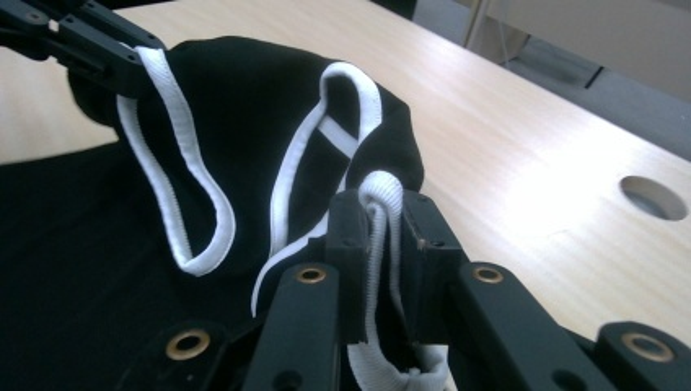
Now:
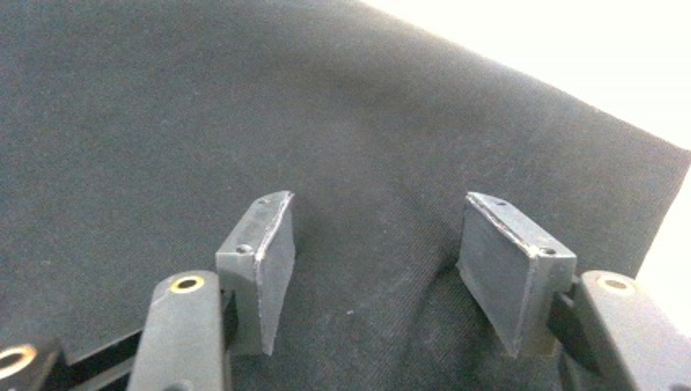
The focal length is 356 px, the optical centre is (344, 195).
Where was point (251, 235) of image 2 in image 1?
moved
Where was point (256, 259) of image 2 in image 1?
moved
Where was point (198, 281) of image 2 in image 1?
on the gripper
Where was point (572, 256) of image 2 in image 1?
on the gripper
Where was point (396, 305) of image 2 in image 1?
out of view
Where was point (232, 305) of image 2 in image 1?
on the gripper
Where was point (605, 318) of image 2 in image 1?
on the gripper
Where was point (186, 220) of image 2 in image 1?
out of view
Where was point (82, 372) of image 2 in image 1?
on the gripper
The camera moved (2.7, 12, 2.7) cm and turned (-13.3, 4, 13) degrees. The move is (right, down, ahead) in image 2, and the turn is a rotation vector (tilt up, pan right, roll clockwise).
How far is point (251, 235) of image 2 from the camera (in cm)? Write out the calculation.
In image 1: it moved, so can't triangulate
Estimated depth ≈ 7.9 cm
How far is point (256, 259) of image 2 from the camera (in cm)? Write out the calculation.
In image 1: it moved, so can't triangulate
Estimated depth ≈ 7.1 cm
